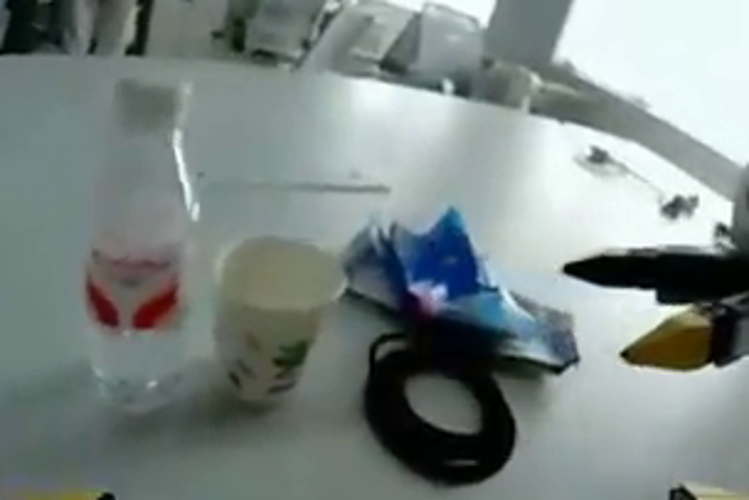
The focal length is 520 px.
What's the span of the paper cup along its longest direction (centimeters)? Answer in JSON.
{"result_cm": 9.2}
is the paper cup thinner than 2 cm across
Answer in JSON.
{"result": false}
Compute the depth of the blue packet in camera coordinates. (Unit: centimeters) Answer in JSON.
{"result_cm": 43.1}
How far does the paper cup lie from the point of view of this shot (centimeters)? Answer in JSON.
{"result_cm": 25.5}
